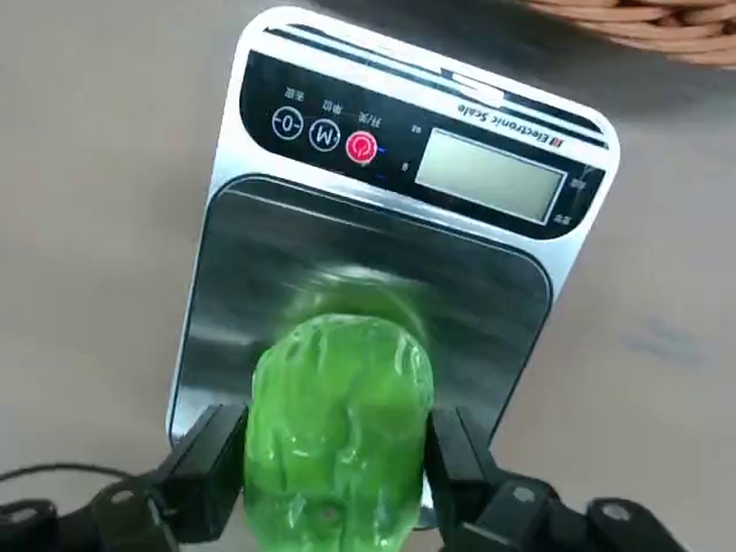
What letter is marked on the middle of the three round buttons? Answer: M
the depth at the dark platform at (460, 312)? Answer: about 182 millimetres
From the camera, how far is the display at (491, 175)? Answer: about 170 millimetres
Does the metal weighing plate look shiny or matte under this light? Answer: Shiny, with reflections
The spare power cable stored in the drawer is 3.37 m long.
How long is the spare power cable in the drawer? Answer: 3.37 m
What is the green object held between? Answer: The black gripper fingers
